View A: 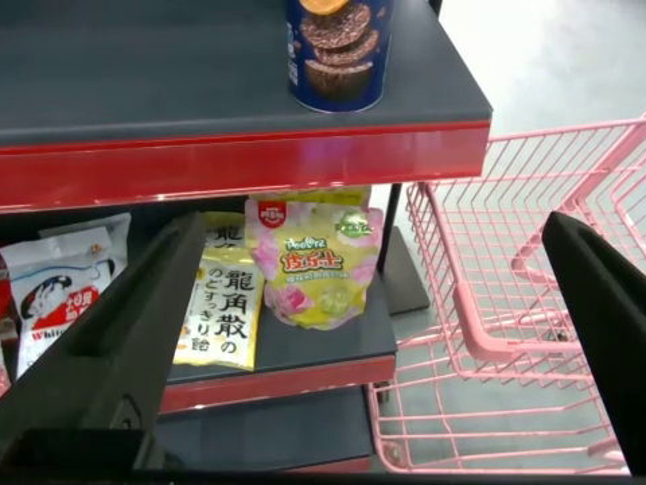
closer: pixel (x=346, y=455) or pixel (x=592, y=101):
Pixel (x=346, y=455).
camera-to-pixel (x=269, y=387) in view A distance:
25 inches.
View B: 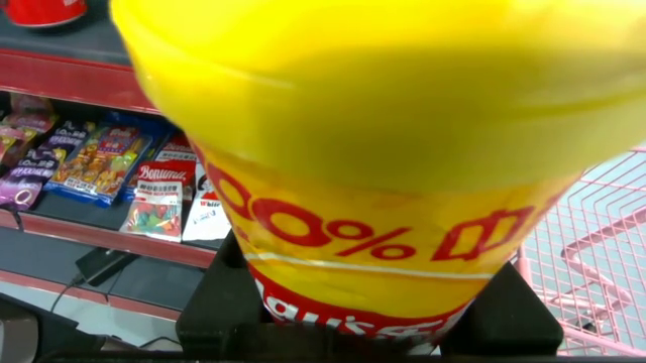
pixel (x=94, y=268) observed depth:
39 inches.
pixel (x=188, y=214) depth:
26 inches.
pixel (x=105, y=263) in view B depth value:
39 inches.
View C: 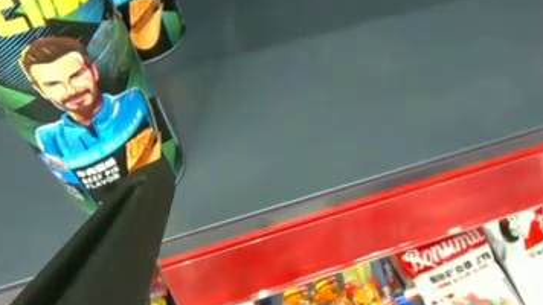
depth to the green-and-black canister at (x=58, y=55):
9 inches.
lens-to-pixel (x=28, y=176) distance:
13 inches.
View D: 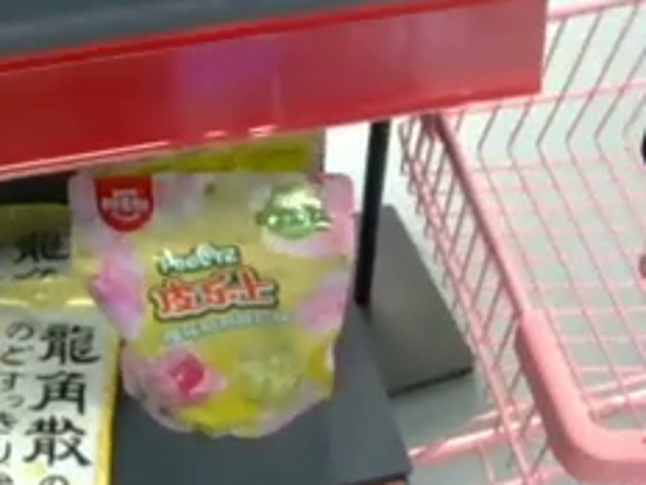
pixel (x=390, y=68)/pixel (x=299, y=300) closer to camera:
Pixel (x=390, y=68).
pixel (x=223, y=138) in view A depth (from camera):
11 inches.
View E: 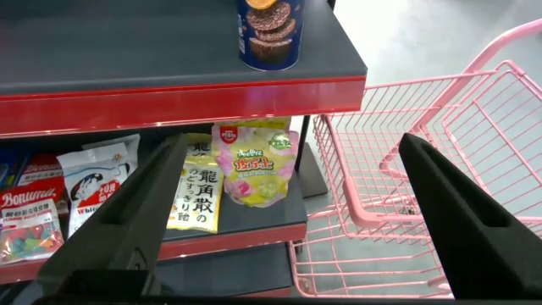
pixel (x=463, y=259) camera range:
3 inches.
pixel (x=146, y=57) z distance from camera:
12 inches.
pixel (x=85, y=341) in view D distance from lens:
26 inches.
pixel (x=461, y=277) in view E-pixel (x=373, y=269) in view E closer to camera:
Pixel (x=461, y=277) in view E.
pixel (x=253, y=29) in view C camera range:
15 inches.
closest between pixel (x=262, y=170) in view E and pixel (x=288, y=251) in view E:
Pixel (x=262, y=170) in view E.
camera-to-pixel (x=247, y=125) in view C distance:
13 inches.
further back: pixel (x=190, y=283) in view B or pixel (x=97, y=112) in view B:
Pixel (x=190, y=283) in view B.
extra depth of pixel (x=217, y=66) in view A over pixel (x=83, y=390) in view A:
10 inches.
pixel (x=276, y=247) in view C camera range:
11 inches.
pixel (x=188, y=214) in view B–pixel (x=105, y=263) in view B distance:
21 inches.
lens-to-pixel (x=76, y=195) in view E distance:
24 inches.
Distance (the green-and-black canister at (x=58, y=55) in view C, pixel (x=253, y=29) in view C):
8 inches.
